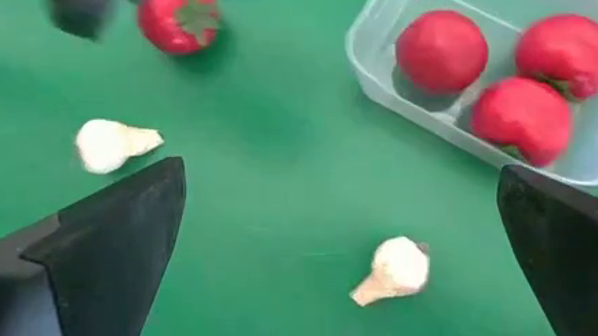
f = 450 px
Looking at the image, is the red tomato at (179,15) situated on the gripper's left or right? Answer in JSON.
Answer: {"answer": "left"}
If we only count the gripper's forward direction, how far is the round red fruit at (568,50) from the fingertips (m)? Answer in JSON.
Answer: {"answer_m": 0.215}
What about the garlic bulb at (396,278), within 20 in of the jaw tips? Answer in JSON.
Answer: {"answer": true}
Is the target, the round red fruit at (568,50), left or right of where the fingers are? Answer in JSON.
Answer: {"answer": "right"}
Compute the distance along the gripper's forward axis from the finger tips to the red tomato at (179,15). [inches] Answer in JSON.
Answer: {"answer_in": 10.6}
